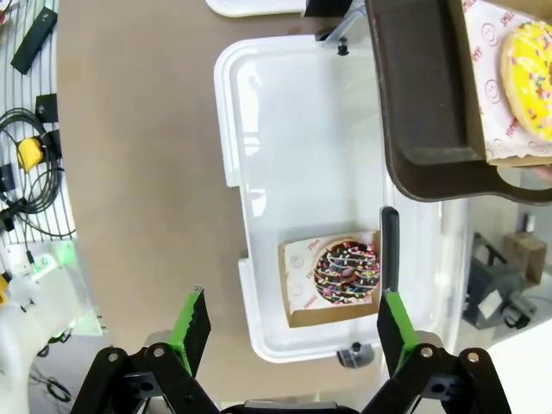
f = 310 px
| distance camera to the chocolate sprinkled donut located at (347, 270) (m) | 0.398 |
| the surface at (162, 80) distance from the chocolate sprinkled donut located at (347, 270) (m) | 0.349 |
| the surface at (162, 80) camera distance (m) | 0.368 |
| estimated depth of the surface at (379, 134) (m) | 0.392 |
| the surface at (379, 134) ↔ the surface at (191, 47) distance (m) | 0.274 |
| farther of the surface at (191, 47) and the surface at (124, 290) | surface at (124, 290) |
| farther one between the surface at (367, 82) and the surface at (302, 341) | surface at (302, 341) |
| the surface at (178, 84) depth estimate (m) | 0.371 |
